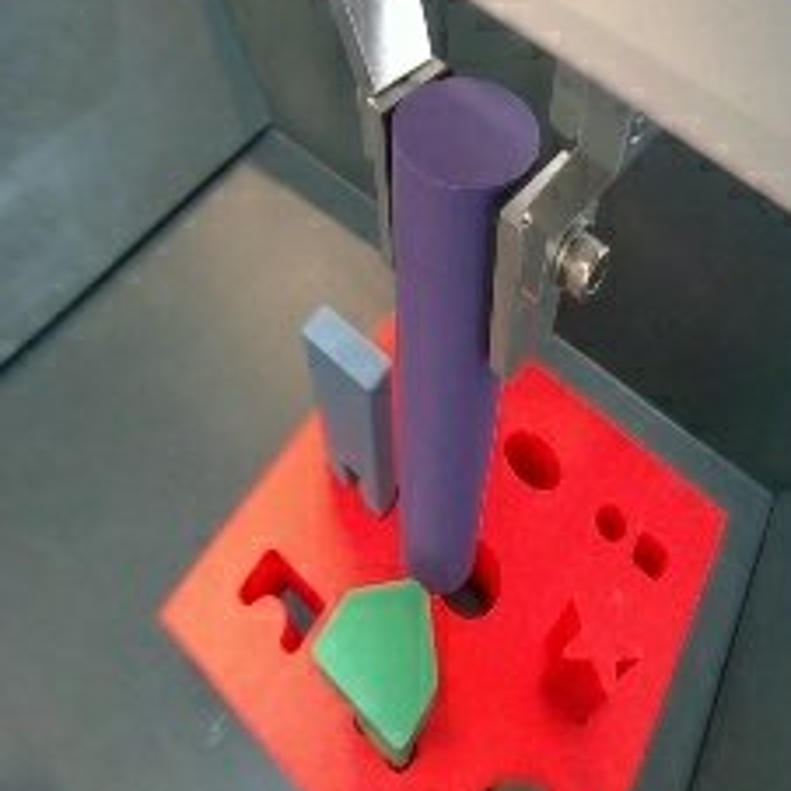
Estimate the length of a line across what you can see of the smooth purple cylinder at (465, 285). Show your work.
Physical size ≈ 15.8 cm
Opposite edges: (465, 78), (465, 582)
Size in pixels = 582 − 78 = 504 px
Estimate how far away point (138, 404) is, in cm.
39.4
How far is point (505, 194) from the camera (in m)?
0.11
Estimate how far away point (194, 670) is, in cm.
32.2
